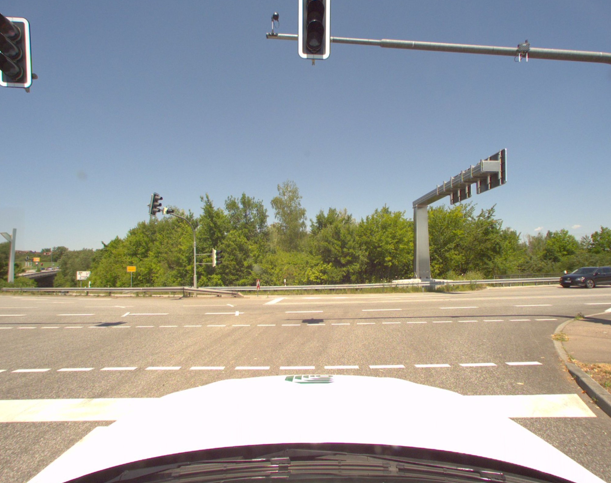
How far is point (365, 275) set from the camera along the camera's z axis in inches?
1110

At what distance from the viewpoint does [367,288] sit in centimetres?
2517

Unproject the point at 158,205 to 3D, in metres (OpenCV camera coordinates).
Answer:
(-8.98, -2.12, 18.27)

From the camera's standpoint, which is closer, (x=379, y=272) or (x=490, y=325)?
(x=490, y=325)

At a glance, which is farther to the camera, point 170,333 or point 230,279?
point 230,279

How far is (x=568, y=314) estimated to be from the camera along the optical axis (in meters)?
8.54

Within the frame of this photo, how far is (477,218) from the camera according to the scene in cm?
3240

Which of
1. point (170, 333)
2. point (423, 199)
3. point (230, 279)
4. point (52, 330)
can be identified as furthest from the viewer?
point (230, 279)

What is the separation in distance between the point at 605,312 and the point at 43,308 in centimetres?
2361

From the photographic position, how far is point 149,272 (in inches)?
1537

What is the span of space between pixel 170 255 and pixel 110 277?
14526 mm

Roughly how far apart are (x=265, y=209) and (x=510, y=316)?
29.3 meters

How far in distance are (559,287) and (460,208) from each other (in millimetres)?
11609

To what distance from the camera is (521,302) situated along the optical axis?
12693 mm

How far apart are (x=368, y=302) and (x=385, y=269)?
17.2 meters

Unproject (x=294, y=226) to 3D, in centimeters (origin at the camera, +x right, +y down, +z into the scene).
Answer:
(-137, -187, 3730)

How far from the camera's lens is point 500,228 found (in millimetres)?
33033

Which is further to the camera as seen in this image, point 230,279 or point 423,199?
point 230,279

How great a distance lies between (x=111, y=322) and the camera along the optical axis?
368 inches

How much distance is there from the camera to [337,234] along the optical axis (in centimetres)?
2729

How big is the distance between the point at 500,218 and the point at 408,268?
10.6 meters

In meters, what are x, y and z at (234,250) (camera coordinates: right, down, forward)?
(-7.31, 0.96, 30.53)

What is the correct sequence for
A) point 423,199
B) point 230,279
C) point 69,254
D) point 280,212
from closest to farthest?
point 423,199 < point 230,279 < point 280,212 < point 69,254
